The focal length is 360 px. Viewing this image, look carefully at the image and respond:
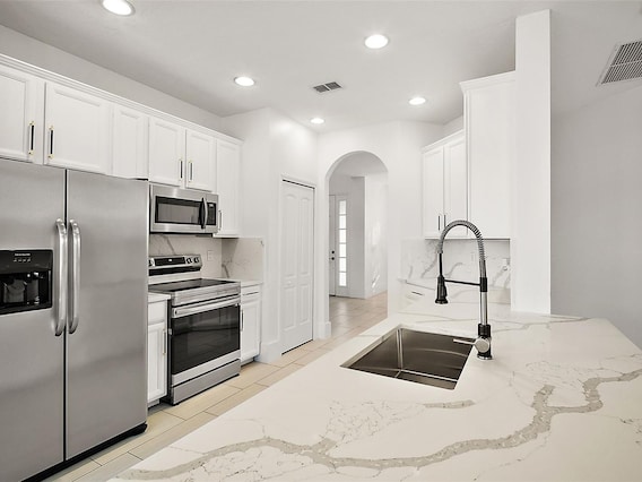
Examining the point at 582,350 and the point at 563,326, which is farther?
the point at 563,326

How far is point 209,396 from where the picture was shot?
9.87 feet

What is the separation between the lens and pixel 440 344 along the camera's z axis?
1.66 meters

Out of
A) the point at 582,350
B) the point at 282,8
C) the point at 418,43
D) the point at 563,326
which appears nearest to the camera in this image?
the point at 582,350

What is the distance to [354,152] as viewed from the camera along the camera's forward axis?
14.8 feet

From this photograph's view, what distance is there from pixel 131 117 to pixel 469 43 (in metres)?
2.60

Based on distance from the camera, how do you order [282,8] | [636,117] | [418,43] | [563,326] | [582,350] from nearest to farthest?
1. [582,350]
2. [563,326]
3. [282,8]
4. [418,43]
5. [636,117]

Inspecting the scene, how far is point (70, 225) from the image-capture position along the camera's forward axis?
203cm

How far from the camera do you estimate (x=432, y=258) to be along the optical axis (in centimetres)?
409

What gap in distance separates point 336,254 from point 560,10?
6595mm

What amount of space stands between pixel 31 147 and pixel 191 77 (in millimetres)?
1394

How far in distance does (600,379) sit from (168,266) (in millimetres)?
3202

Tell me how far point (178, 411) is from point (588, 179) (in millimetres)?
4230

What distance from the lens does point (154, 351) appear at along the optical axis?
270 centimetres

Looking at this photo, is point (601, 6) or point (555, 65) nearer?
point (601, 6)

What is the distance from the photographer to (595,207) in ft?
11.3

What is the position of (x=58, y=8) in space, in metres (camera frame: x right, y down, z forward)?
(-1.58, -1.40, 2.18)

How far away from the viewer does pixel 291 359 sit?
396 cm

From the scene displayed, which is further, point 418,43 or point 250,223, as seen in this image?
point 250,223

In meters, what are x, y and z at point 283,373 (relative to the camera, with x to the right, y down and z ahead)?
(-0.37, 1.31, 3.53)

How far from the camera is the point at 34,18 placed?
2295mm

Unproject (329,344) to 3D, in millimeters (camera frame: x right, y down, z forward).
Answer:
(109, 1308, 4534)

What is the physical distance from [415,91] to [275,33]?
1.51 m
